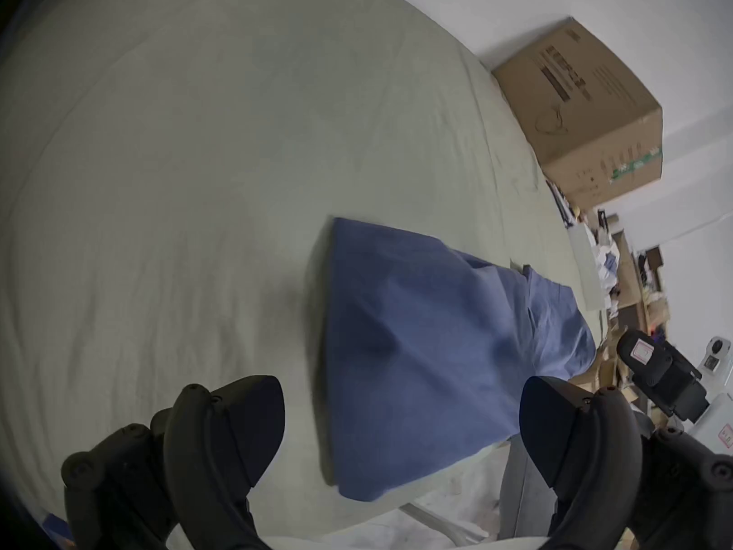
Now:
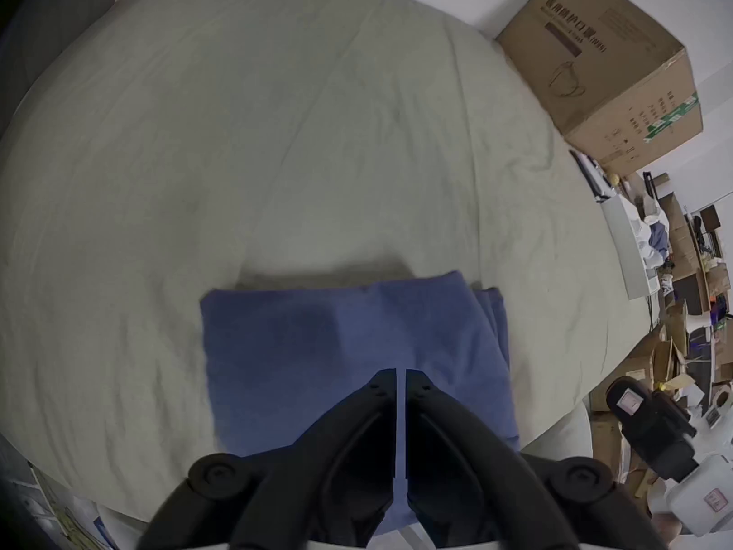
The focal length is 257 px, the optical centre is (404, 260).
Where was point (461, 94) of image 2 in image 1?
[479, 115]
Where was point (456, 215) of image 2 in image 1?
[489, 210]
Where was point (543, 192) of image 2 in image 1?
[533, 209]
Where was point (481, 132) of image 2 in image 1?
[495, 149]
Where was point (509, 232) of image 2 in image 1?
[518, 233]
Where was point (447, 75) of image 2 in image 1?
[468, 96]
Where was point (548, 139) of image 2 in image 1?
[533, 167]
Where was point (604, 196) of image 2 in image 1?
[570, 223]
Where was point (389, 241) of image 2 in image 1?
[454, 217]
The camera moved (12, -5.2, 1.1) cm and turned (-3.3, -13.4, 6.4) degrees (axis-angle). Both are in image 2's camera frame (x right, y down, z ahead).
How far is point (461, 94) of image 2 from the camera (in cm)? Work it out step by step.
In image 1: (479, 115)
Lens distortion: too large to triangulate
Depth: about 39.1 cm
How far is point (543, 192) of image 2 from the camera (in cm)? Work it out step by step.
In image 1: (533, 209)
Lens distortion: too large to triangulate
Depth: about 40.0 cm
